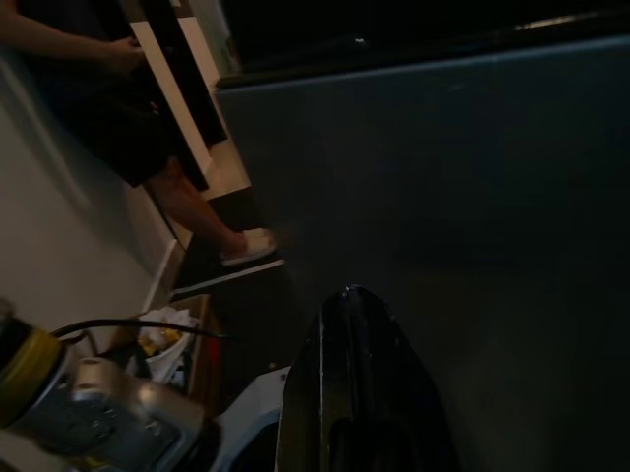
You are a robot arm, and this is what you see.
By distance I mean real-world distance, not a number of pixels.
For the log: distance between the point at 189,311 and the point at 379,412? Measured point to point, the point at 189,311 and the point at 379,412 are 1089 mm apart.
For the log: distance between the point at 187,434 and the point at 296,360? Measured point to point, the point at 187,434 and the point at 296,360 are 214 mm apart.
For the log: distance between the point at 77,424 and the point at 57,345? Measured point to point, the point at 77,424 and the point at 57,345 are 47 mm apart.
